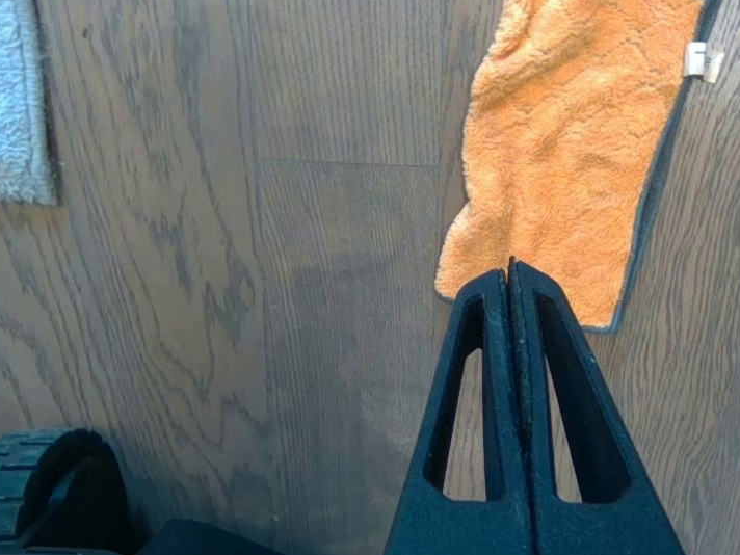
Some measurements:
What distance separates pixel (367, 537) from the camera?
568 mm

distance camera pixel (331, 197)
483 mm

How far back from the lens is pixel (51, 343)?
552 mm

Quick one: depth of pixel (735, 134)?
430 mm

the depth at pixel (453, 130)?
456 mm

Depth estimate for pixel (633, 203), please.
442 mm

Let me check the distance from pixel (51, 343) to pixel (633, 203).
450 mm

